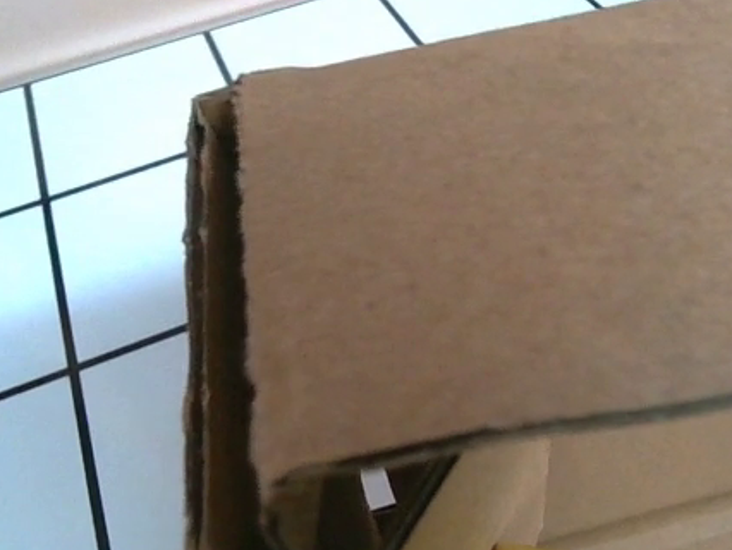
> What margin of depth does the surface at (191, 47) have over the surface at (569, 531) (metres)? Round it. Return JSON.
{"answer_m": 0.20}
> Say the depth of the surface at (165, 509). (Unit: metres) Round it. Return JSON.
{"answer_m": 0.22}
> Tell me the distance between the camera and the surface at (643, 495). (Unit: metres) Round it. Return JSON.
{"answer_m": 0.19}
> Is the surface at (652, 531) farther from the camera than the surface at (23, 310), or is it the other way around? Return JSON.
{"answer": "surface at (23, 310)"}
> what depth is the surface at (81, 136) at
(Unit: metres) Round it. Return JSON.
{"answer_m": 0.35}
